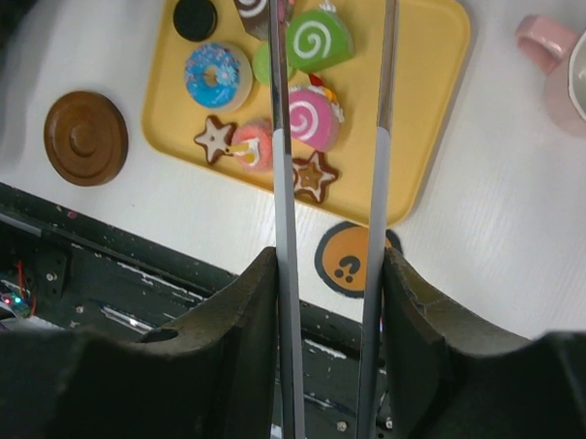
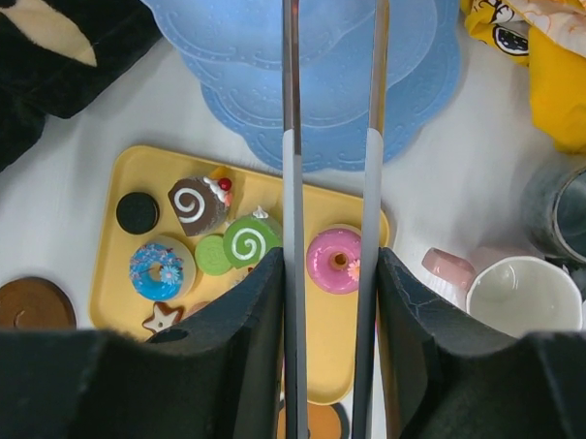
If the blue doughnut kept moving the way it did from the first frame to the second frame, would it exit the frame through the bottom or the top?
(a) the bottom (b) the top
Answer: (a) the bottom
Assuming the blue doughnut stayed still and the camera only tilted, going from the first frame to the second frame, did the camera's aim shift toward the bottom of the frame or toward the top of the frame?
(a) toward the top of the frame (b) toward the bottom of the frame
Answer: (a) toward the top of the frame
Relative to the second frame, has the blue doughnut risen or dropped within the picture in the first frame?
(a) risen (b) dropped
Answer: (a) risen
